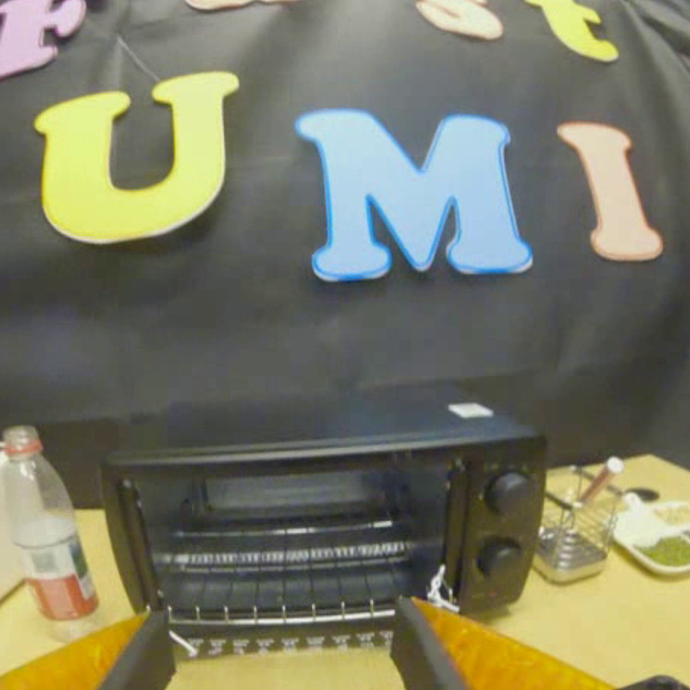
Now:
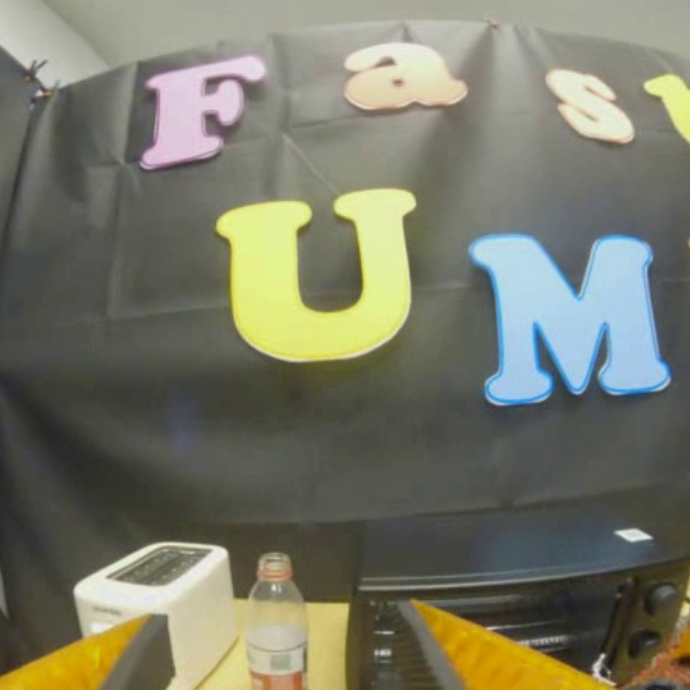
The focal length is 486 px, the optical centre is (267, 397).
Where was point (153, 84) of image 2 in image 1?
[2, 10]
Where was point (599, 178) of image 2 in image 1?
[455, 67]
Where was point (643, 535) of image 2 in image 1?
[482, 411]
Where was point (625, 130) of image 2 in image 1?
[491, 27]
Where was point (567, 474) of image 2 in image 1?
[412, 359]
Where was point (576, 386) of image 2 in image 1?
[419, 261]
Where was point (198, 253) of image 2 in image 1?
[18, 152]
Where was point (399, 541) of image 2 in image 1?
[187, 420]
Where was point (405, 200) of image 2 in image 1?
[228, 81]
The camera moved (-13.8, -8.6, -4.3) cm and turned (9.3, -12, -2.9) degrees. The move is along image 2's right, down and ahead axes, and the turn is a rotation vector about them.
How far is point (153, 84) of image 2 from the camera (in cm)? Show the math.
In image 1: (2, 10)
Lens distortion: too large to triangulate
Estimated depth ≈ 98.7 cm
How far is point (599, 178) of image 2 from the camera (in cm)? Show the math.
In image 1: (455, 67)
Lens distortion: too large to triangulate
Estimated depth ≈ 71.6 cm
